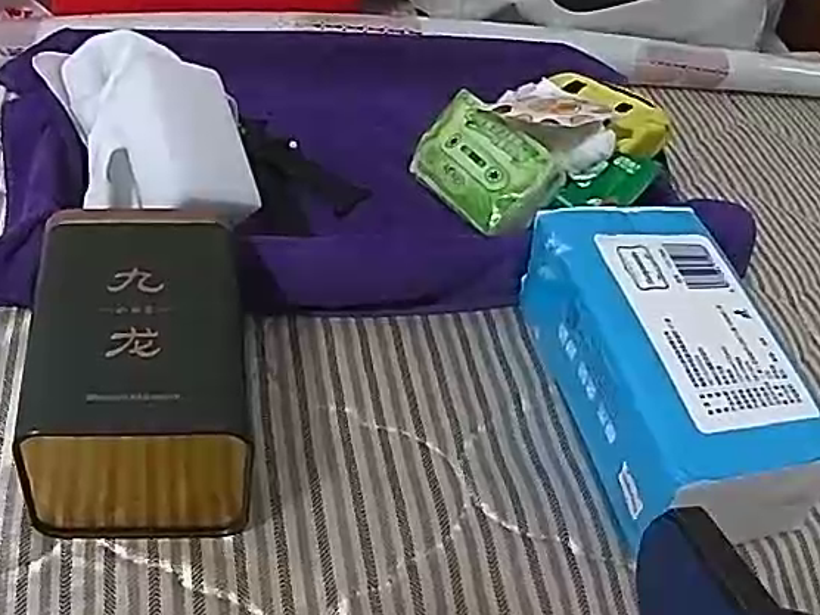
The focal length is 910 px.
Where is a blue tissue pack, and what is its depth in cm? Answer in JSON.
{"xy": [680, 376], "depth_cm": 32.7}
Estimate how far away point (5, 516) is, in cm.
32.5
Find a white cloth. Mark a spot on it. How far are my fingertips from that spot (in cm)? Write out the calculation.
Where the fingertips would meet: pixel (292, 500), depth ≈ 13.1 cm
White cloth: pixel (149, 118), depth ≈ 41.5 cm
Ahead = object depth − fingertip depth = 41.5 − 13.1 = 28.4 cm
Right of the fingertips ≈ -6.7 cm
Down from the fingertips ≈ -10.3 cm
Total distance = √(ahead² + right² + down²) = √(28.4² + (-6.7)² + (-10.3)²) = 30.9 cm
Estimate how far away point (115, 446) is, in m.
0.289
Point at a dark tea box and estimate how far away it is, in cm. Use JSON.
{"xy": [142, 376], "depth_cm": 30.3}
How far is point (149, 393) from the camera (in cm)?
29.9
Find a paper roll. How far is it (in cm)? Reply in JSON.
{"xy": [739, 71], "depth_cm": 62.8}
